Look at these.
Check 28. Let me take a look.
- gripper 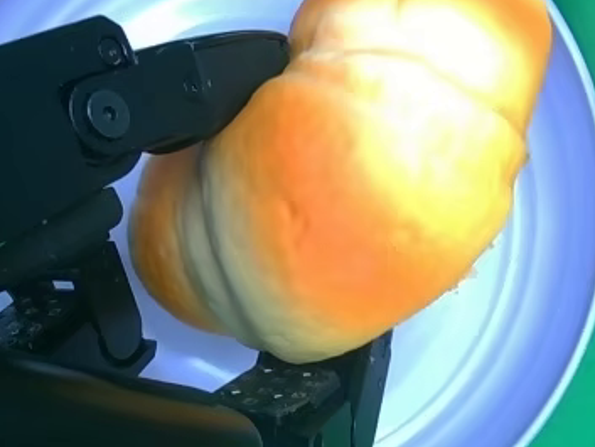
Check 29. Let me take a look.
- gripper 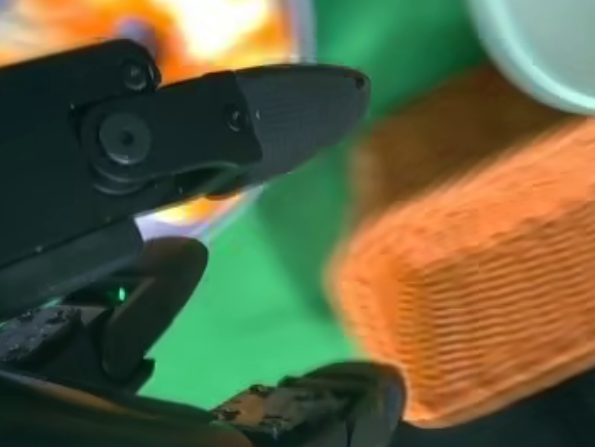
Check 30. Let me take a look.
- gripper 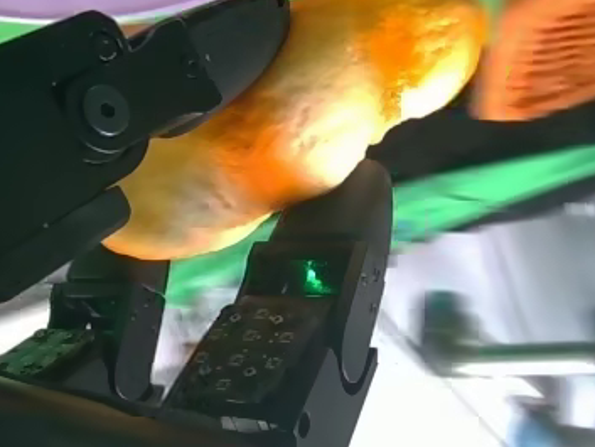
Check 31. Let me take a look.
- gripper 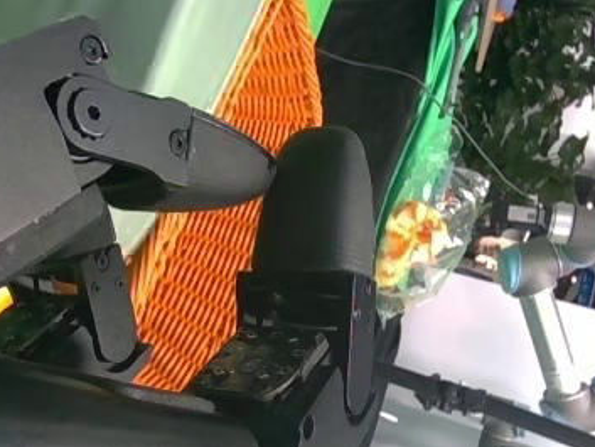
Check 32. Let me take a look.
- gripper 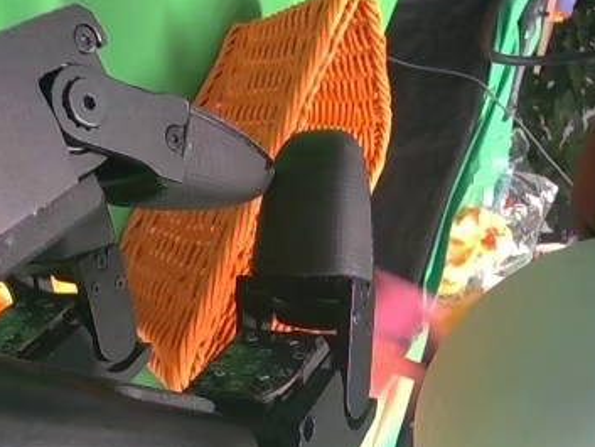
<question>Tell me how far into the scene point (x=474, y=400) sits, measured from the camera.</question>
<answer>approximately 0.268 meters</answer>
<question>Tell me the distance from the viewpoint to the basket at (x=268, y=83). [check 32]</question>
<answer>approximately 0.378 meters</answer>
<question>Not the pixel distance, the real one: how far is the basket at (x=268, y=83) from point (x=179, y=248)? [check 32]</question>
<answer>approximately 0.107 meters</answer>
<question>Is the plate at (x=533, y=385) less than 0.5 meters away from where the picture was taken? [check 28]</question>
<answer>yes</answer>
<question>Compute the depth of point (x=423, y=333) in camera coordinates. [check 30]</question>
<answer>approximately 1.470 meters</answer>
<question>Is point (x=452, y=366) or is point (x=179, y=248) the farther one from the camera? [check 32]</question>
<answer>point (x=179, y=248)</answer>
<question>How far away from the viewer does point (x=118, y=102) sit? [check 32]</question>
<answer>approximately 0.114 meters</answer>
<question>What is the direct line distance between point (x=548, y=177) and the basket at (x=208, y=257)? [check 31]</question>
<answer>approximately 4.293 meters</answer>
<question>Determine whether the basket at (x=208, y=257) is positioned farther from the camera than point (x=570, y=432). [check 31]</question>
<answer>no</answer>
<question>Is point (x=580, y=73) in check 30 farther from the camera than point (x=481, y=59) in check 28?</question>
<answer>yes</answer>
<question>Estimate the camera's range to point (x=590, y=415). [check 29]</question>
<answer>approximately 0.750 meters</answer>
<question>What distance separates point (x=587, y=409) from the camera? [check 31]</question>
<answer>approximately 1.610 meters</answer>
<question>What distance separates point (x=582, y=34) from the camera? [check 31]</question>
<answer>approximately 4.472 meters</answer>
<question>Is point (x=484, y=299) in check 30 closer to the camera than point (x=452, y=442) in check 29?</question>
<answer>no</answer>
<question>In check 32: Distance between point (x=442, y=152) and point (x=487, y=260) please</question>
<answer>approximately 0.186 meters</answer>
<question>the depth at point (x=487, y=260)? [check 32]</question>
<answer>approximately 1.049 meters</answer>
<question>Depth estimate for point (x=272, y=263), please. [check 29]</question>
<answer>approximately 0.361 meters</answer>
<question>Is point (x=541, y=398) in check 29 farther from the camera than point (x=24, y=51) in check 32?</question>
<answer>yes</answer>
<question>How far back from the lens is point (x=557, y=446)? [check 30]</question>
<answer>approximately 1.554 meters</answer>
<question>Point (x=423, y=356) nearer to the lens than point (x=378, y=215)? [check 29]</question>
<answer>no</answer>
